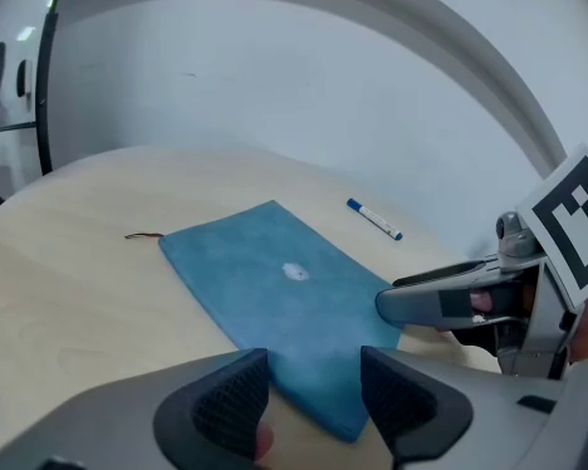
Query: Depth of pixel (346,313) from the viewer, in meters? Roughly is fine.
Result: 0.15 meters.
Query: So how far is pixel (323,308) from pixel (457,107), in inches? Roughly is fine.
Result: 40 inches.
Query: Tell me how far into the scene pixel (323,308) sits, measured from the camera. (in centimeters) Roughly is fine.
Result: 15 centimeters.
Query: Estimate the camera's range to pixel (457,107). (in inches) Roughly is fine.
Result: 23 inches.
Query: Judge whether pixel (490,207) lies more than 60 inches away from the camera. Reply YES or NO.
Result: NO.
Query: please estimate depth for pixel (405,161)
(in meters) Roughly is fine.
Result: 0.72 meters.
